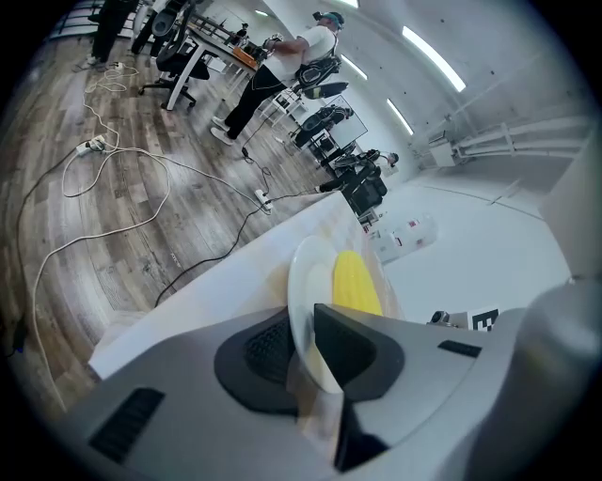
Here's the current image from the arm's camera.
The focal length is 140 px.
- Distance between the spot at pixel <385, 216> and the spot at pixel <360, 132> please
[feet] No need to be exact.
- 8 feet
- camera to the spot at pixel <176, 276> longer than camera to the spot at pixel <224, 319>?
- yes
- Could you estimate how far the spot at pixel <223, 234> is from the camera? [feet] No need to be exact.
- 3 feet
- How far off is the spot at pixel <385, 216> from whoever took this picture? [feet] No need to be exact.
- 9 feet
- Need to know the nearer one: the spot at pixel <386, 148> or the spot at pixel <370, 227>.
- the spot at pixel <370, 227>
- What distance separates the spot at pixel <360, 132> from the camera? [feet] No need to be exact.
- 10 feet
